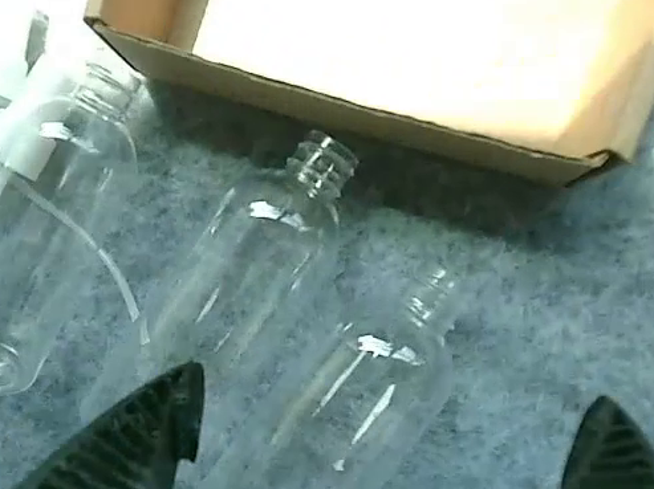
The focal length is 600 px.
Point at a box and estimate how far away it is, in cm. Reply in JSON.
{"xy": [510, 62], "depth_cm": 18.9}
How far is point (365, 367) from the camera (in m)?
0.19
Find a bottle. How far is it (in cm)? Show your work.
Pixel: (288, 488)
Edges: (268, 394), (384, 482)
Size in the image = √((384 − 268)² + (482 − 394)²) = 146 px
Physical size ≈ 4.6 cm
Distance = focal length × physical size / size in the image = 600 × 4.6 / 146 = 18.9 cm
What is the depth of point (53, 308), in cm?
22.2
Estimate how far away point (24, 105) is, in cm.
21.1
